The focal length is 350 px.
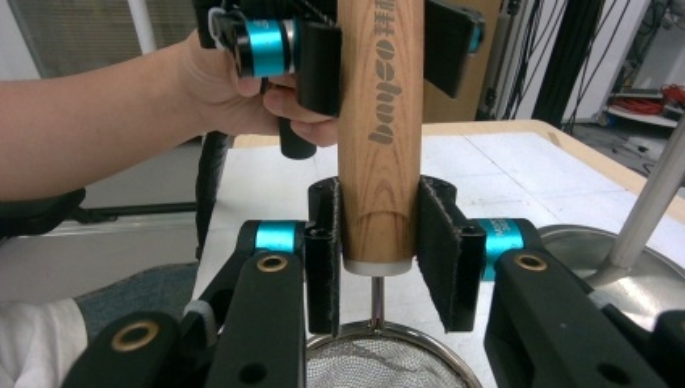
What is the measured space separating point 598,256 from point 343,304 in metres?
0.24

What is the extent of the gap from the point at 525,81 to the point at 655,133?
1.99 metres

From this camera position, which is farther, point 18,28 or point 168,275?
point 18,28

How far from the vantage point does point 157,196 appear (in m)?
1.59

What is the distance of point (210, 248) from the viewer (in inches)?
13.15

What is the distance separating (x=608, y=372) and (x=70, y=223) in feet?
5.87

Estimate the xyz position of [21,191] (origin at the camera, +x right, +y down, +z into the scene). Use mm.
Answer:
(-260, -2, 283)

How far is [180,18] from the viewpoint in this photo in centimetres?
231.2

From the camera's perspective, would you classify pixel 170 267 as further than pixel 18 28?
No

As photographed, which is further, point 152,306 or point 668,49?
point 668,49

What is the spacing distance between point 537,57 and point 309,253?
144.0 centimetres

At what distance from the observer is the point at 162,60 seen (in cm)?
25.1

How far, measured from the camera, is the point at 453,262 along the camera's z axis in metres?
0.07

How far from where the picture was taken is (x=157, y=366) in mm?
48

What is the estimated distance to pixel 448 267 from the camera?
76mm

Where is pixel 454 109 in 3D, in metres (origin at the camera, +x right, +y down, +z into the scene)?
(0.624, -0.467, 1.941)

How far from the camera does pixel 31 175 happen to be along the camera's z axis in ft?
0.89

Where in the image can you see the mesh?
(380,356)
